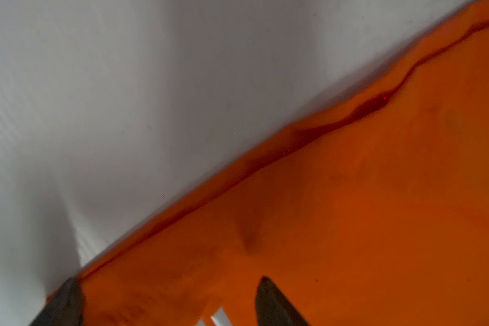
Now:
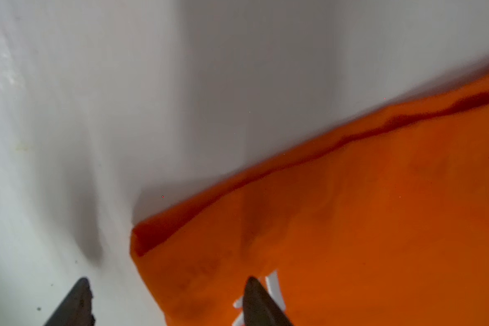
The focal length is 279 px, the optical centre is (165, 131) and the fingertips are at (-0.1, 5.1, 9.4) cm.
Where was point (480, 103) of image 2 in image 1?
[380, 105]
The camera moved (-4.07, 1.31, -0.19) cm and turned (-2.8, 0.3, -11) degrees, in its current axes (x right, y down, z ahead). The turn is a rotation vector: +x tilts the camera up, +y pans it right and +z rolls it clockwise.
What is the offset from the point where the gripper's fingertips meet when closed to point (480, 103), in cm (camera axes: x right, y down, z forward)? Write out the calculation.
In image 1: (380, 105)
Lens distortion: small
Without the rotation = (380, 105) rotated by (2.8, -0.3, 11) degrees = (380, 133)
Shift in x = 380 − 480 = -100 px
Pixels from centre = 380 − 165 = 215 px
Depth = (focal length × move right − pixels from centre × move ahead) ÷ shift = (279 × (-4.07) − 215 × (-0.19)) ÷ (-100) = (-1135.53 − (-40.85)) ÷ (-100) = -1094.68 ÷ (-100) = 10.9 cm
Right of the camera = (x − centre x) × depth ÷ focal length = (480 − 165) × 10.9 ÷ 279 = 12.3 cm
Down from the camera = (y − centre y) × depth ÷ focal length = (103 − 131) × 10.9 ÷ 279 = -1.1 cm
Offset = (right, down, depth) − fingertips = (12.3, -1.1, 10.9) − (-0.1, 5.1, 9.4) = (12.4, -6.2, 1.5) cm
Would the fingertips close on that exact spot? no
